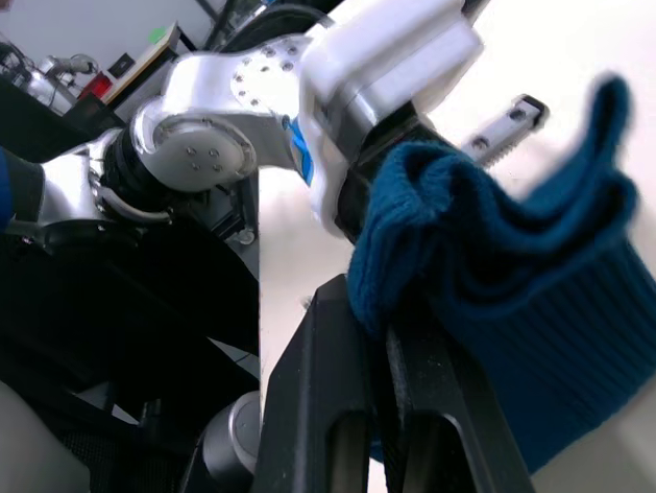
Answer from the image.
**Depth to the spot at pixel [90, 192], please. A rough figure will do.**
It's about 11 inches away.

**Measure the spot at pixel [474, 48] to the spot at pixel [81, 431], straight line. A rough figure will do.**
21 inches

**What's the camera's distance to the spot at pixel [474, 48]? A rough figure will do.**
The depth is 4 inches.

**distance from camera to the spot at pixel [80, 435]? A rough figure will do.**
Estimated at 18 inches.

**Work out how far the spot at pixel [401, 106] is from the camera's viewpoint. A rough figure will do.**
4 inches.

